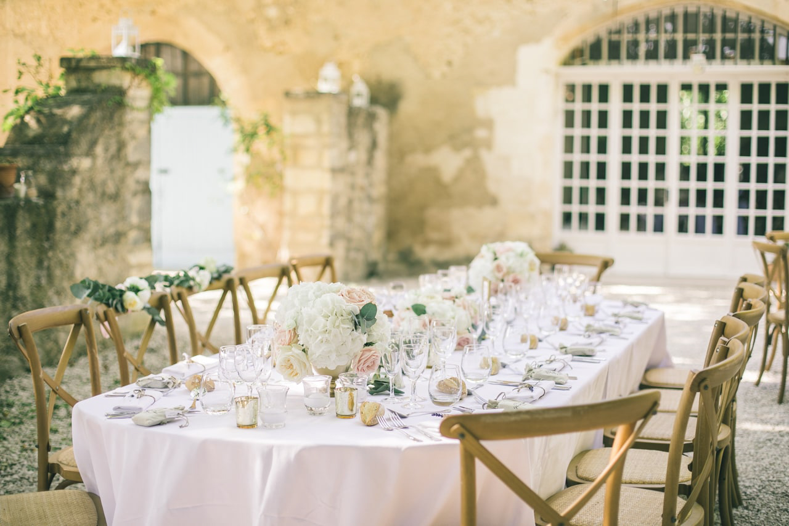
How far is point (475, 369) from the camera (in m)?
2.537
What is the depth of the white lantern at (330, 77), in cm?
927.3
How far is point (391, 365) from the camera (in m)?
2.250
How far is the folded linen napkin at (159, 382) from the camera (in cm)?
239.3
